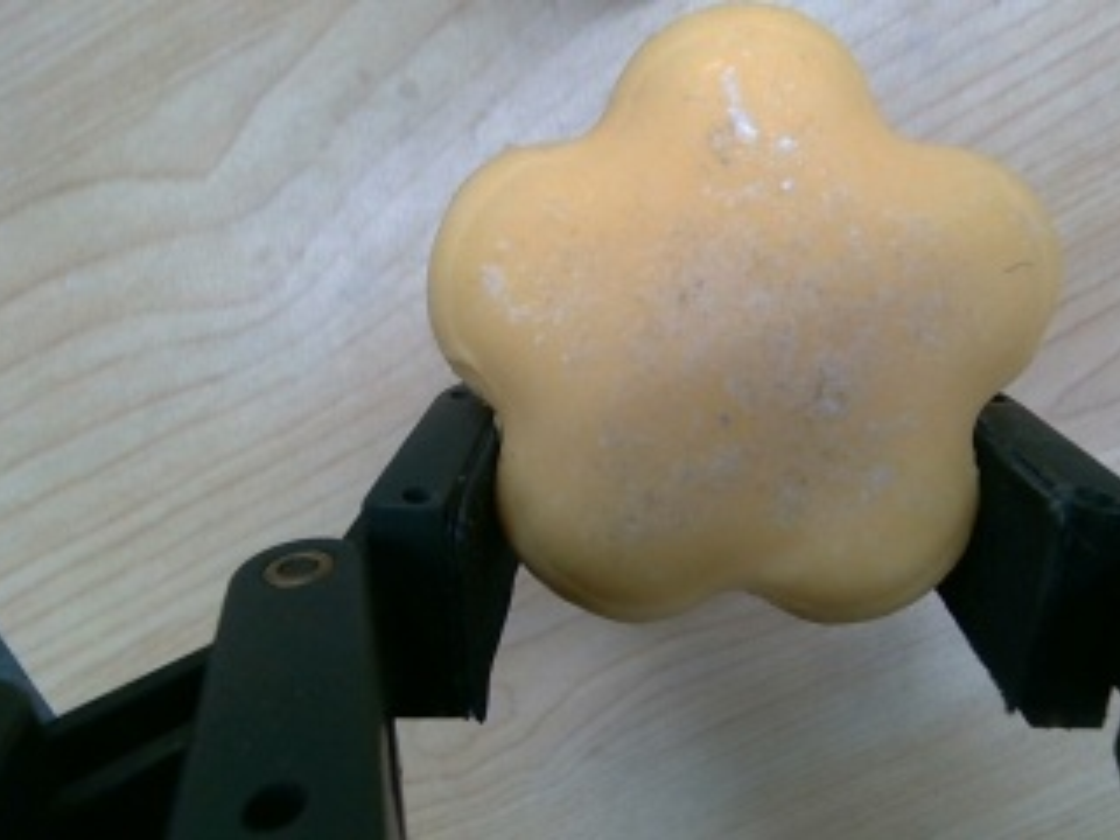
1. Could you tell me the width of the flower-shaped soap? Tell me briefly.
A grasp on the flower-shaped soap requires a jaw opening of about 2.5 inches.
